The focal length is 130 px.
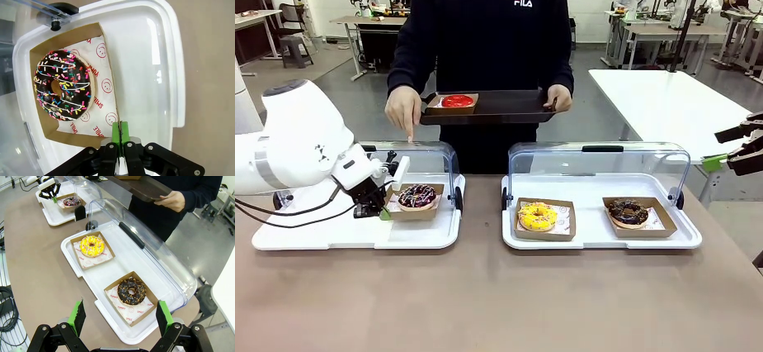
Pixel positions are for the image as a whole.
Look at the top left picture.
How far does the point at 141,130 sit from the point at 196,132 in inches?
3.46

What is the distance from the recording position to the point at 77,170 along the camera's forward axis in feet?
0.261

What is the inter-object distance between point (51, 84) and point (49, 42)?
0.228 ft

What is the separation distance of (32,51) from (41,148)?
21.8 cm

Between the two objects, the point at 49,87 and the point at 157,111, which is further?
the point at 157,111

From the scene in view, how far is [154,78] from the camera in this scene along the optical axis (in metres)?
0.171

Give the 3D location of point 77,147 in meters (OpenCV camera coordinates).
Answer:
(-0.073, 0.110, 0.226)

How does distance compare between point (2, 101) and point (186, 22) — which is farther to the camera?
point (2, 101)

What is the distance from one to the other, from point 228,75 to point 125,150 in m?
0.182

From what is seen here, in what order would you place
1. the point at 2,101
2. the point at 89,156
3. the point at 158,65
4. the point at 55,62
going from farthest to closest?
the point at 2,101 → the point at 158,65 → the point at 55,62 → the point at 89,156

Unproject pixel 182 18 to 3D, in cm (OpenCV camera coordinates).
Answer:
(9.3, -10.1, 15.3)

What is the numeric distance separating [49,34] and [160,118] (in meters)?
0.223

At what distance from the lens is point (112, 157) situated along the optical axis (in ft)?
0.290

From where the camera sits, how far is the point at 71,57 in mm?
141

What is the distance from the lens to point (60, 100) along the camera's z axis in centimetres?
15.3

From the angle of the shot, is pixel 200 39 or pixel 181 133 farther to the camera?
pixel 181 133

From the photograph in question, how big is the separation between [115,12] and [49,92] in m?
0.135

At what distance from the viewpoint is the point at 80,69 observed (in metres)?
0.141

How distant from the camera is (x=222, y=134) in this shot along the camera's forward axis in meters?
0.162

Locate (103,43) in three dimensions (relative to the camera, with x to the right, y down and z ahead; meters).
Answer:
(-0.018, -0.063, 0.172)

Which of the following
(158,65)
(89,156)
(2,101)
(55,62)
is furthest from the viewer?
(2,101)

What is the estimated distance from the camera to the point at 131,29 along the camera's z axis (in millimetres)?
166

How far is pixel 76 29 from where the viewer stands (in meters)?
0.154
